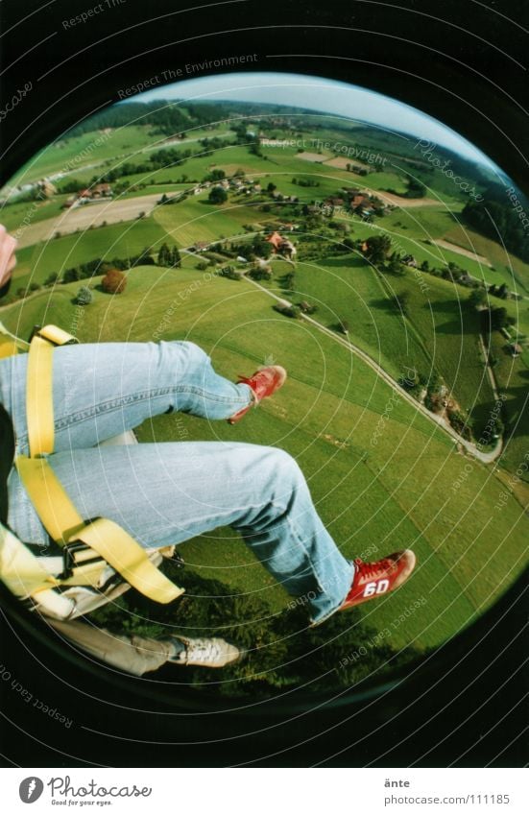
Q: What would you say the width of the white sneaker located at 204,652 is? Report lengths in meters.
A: 0.1
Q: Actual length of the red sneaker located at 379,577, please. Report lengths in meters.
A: 0.3
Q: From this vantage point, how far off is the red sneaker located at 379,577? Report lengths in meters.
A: 3.7
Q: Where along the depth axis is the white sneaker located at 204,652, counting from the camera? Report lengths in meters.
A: 3.7
